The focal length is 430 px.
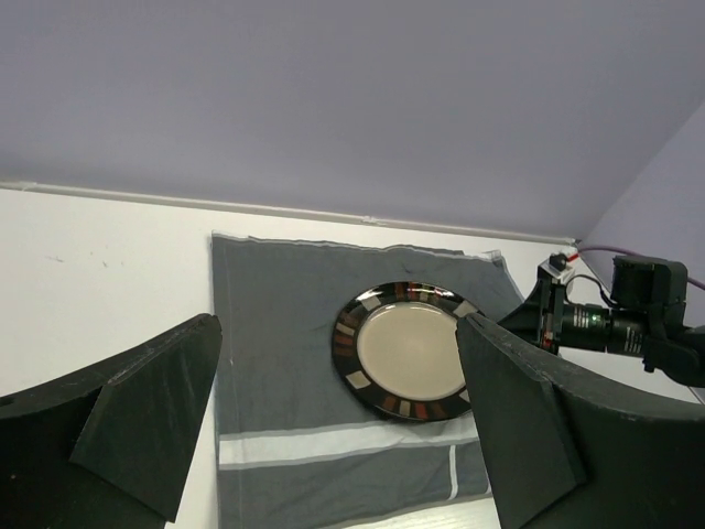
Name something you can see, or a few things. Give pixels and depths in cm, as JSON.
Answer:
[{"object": "plate", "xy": [408, 353], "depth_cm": 58.3}]

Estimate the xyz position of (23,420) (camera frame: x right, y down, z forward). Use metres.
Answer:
(-0.049, 0.022, 0.063)

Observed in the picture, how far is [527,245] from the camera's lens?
917mm

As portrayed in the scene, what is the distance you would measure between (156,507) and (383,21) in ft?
2.025

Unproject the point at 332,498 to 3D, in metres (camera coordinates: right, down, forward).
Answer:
(-0.023, 0.226, 0.425)

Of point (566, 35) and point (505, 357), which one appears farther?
point (566, 35)

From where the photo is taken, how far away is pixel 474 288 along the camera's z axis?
734 millimetres

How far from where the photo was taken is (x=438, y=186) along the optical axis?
0.806m

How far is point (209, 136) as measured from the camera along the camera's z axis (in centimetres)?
63.7

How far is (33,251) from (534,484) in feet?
2.036

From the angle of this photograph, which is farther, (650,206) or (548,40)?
(650,206)

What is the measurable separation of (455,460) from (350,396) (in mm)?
140

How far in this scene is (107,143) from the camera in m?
0.611

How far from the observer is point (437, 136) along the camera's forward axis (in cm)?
72.4

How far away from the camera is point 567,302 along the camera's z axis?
21.60 inches

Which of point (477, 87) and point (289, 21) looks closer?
point (289, 21)

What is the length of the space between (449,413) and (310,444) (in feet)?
0.580

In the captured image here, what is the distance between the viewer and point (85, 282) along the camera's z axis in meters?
0.518
